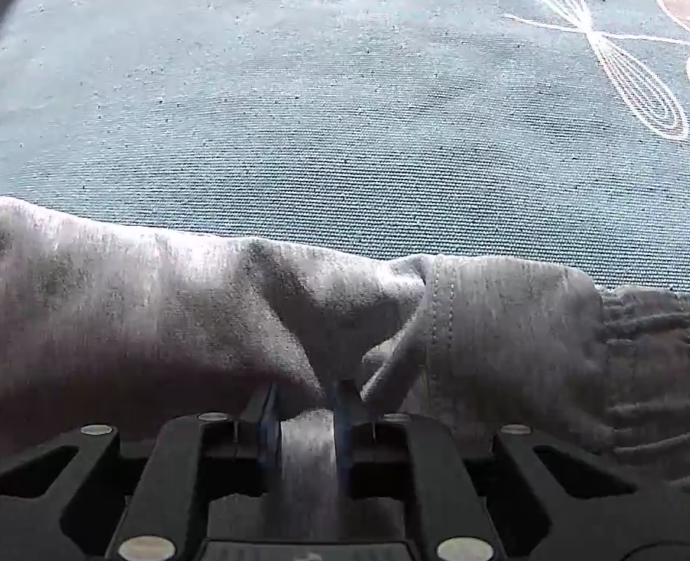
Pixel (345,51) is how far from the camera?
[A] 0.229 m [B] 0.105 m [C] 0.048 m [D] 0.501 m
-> A
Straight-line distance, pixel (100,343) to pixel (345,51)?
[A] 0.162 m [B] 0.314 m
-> A
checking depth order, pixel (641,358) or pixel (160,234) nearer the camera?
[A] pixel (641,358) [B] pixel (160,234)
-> A
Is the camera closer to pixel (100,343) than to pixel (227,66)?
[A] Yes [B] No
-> A
